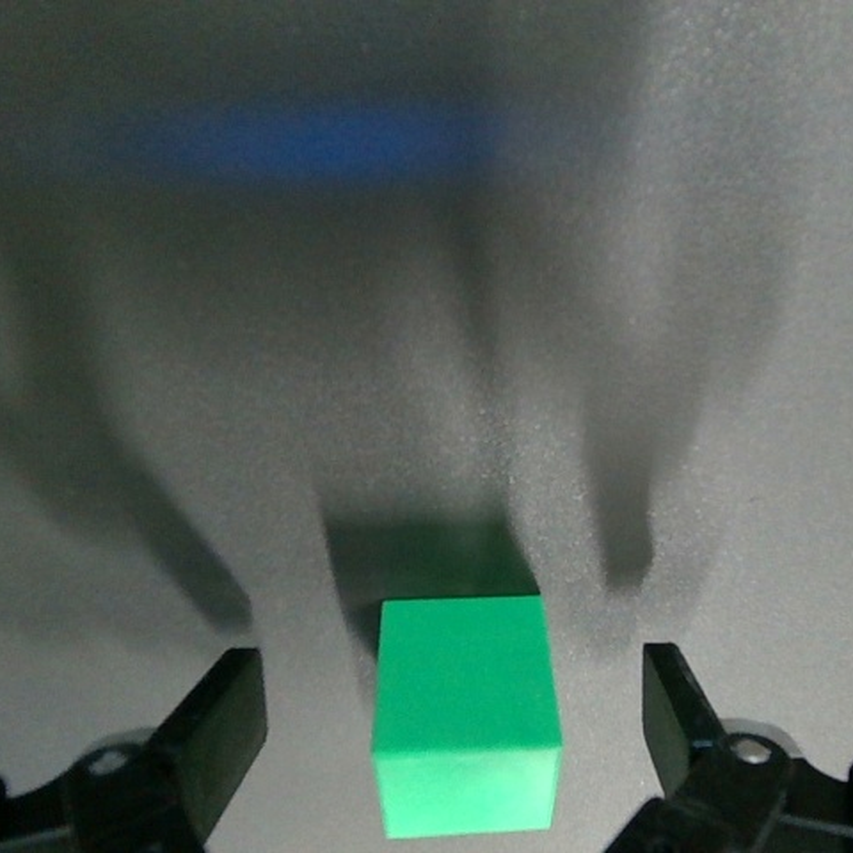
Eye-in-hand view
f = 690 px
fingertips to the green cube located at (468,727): 39 mm
